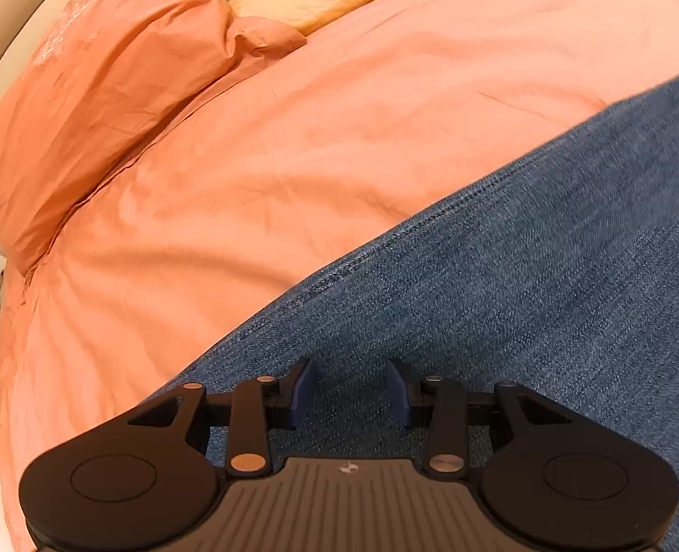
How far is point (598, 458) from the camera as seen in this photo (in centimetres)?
5.1

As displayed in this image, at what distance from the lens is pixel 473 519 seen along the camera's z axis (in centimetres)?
4.4

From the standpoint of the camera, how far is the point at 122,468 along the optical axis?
52mm

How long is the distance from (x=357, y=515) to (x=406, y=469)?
0.016m

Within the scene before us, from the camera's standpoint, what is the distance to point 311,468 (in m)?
0.061

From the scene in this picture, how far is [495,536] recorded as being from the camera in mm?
39

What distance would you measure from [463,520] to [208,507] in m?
0.045

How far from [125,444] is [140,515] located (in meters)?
0.024

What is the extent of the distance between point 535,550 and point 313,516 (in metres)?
0.039

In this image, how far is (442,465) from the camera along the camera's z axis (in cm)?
6.0

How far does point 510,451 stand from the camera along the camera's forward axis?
60 mm

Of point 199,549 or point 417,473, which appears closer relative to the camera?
point 199,549

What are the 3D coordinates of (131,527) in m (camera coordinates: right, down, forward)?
(-0.036, 0.041, 0.038)

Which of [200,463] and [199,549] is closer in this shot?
[199,549]

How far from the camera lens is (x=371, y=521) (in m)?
0.047

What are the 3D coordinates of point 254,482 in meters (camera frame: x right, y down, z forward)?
(-0.017, 0.039, 0.056)
